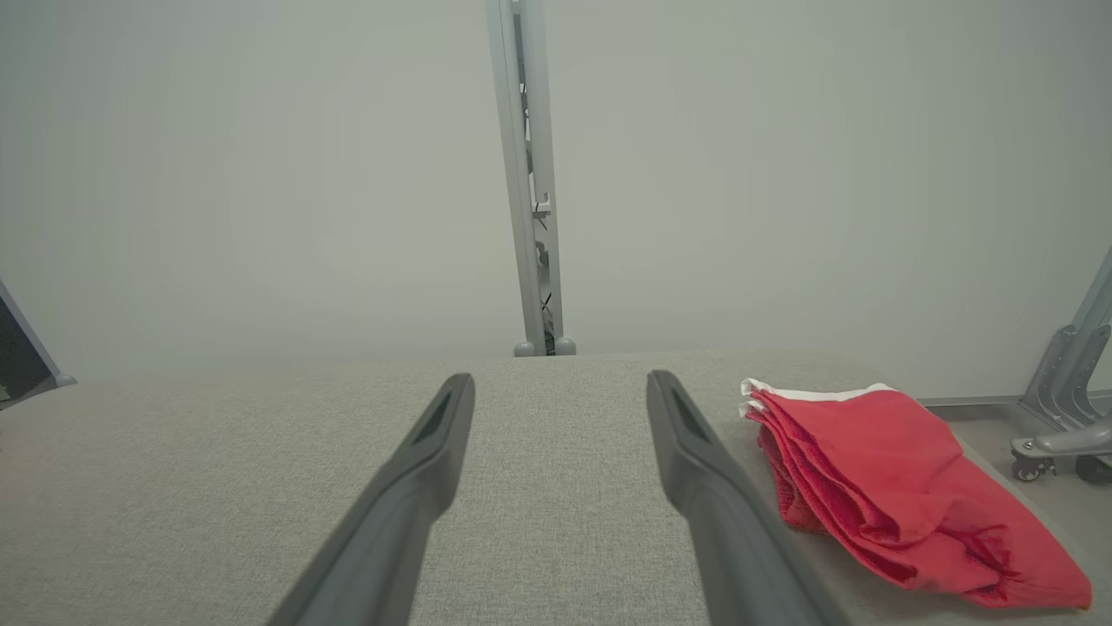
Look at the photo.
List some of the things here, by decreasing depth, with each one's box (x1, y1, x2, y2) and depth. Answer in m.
- gray metal stand: [486, 0, 576, 356]; 0.597 m
- red folded cloth: [742, 379, 1092, 609]; 0.253 m

